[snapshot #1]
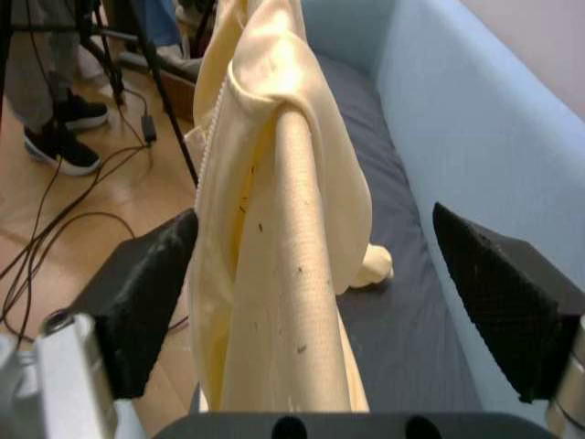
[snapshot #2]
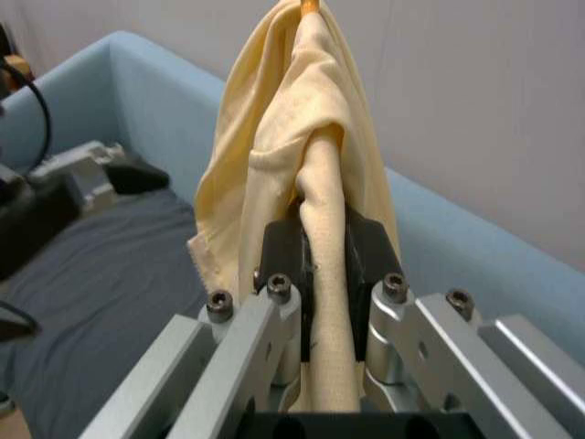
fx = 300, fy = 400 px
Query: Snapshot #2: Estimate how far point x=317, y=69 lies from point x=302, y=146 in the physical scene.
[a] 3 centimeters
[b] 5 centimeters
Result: a
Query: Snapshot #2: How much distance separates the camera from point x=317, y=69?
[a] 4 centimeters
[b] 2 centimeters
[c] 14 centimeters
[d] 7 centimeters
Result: c
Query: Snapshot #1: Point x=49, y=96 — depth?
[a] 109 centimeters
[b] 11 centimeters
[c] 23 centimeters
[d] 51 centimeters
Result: a
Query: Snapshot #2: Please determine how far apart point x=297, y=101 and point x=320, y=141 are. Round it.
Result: 2 centimeters
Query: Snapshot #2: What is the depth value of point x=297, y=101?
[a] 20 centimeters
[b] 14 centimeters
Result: b
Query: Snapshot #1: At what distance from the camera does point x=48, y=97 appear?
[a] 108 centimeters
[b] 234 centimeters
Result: a
